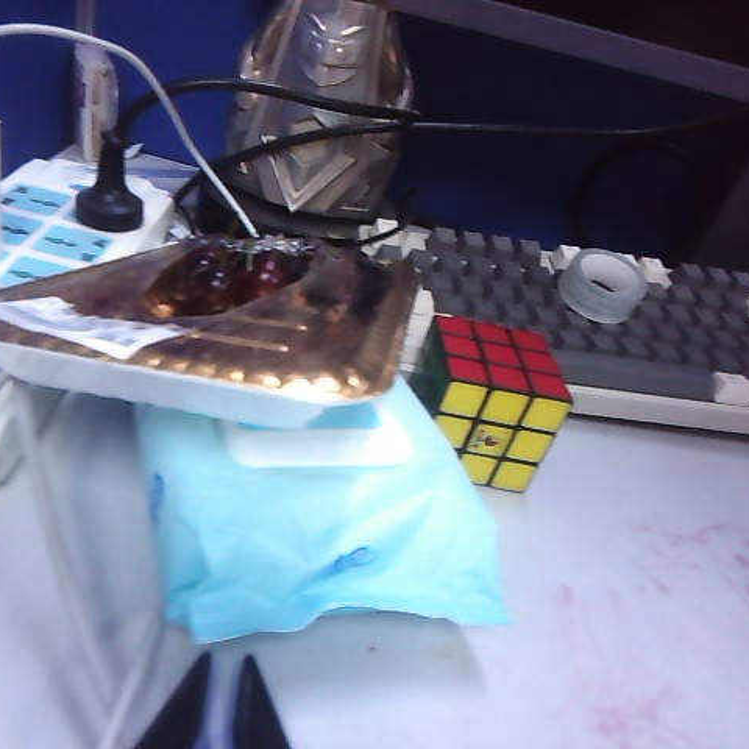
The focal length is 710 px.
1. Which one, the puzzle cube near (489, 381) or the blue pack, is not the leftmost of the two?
The puzzle cube
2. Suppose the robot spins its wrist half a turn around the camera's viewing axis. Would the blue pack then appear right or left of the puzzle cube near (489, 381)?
Right
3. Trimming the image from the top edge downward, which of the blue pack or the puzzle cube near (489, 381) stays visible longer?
The blue pack
